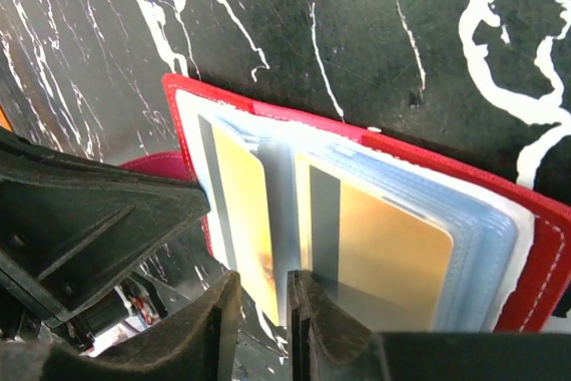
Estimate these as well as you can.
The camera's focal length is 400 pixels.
How much left-right adjustment before the fingers are lined up with the gold credit card at column 380, row 259? Reply in plain English.
Answer: I'd say 3.5 cm to the right.
Compute the depth of the gold credit card at column 380, row 259 in camera coordinates. Reply in plain English.
Answer: Maybe 11.2 cm.
